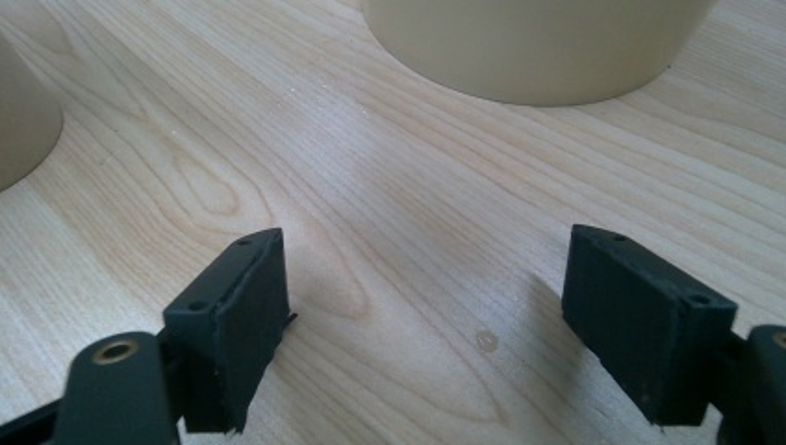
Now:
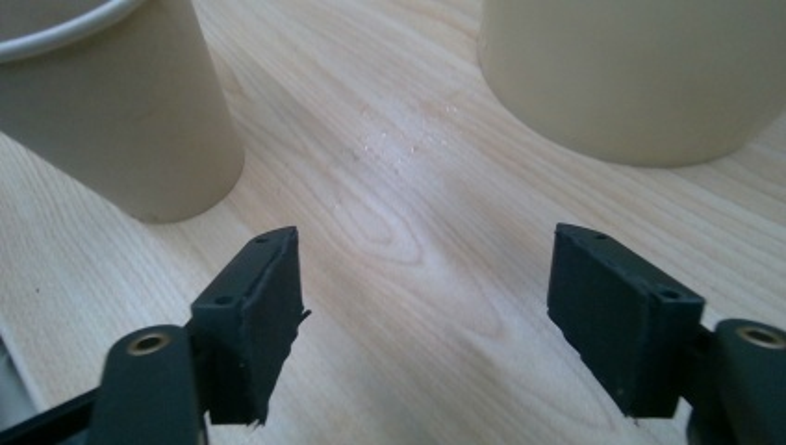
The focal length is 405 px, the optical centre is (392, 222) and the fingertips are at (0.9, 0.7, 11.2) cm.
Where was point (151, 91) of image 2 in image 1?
out of view
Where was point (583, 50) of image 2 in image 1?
out of view
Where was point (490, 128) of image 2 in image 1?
[369, 75]
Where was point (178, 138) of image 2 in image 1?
out of view
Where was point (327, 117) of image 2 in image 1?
[174, 75]
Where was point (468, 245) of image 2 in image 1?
[333, 210]
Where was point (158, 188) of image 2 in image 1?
out of view
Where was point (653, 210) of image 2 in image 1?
[556, 152]
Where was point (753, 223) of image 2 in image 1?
[668, 159]
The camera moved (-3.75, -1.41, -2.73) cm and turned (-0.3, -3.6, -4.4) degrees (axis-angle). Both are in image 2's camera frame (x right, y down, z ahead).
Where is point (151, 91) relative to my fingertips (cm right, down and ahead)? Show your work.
In image 1: out of view, so can't triangulate
Depth ≈ 10.8 cm
Right of the camera = (x - centre x) · depth / focal length = (151 - 392) · 10.8 / 405 = -6.4 cm
Down from the camera = (y - centre y) · depth / focal length = (91 - 222) · 10.8 / 405 = -3.5 cm
Offset = (right, down, depth) - fingertips = (-6.4, -3.5, 10.8) - (0.9, 0.7, 11.2) = (-7.3, -4.2, -0.4) cm
Would the fingertips close on that exact spot? no
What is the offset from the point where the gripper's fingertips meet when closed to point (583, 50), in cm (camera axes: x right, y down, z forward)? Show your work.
In image 1: out of view, so can't triangulate
Depth ≈ 13.5 cm
Right of the camera = (x - centre x) · depth / focal length = (583 - 392) · 13.5 / 405 = 6.4 cm
Down from the camera = (y - centre y) · depth / focal length = (50 - 222) · 13.5 / 405 = -5.7 cm
Offset = (right, down, depth) - fingertips = (6.4, -5.7, 13.5) - (0.9, 0.7, 11.2) = (5.5, -6.4, 2.3) cm
Would the fingertips close on that exact spot? no
